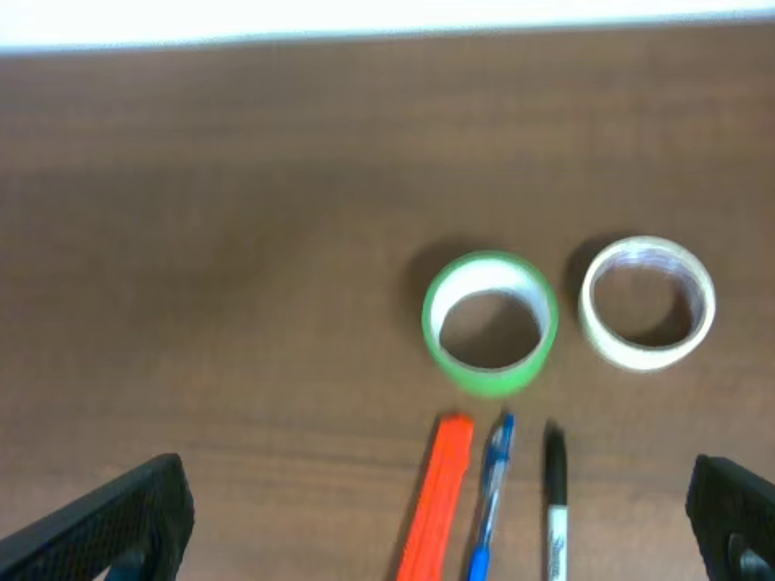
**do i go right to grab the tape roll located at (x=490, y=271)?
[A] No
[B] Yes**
[B] Yes

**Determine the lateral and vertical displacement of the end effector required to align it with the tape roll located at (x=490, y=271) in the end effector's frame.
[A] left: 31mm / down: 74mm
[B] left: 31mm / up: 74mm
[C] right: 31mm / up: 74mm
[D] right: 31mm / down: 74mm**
[D] right: 31mm / down: 74mm

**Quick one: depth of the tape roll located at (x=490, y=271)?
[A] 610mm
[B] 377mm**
[B] 377mm

